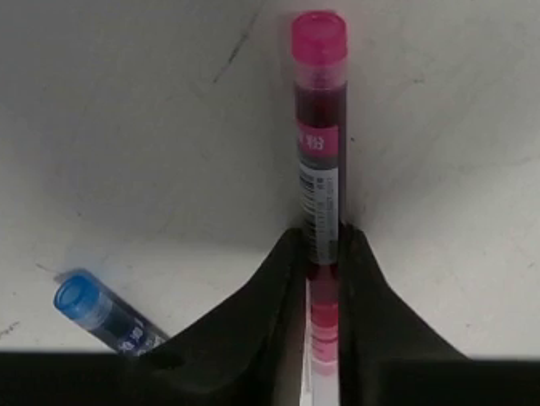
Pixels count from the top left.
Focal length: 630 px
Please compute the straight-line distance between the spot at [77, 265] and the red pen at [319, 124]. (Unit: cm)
Approximately 7.4 cm.
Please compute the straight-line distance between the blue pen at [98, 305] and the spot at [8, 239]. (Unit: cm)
Approximately 2.6 cm.
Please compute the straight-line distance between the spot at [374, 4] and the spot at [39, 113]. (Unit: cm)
Approximately 6.4 cm.
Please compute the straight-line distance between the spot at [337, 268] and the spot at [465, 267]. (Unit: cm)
Approximately 3.5 cm.
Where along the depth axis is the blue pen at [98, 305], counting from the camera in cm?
Approximately 15.9 cm.
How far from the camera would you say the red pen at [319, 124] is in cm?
Approximately 11.3 cm.
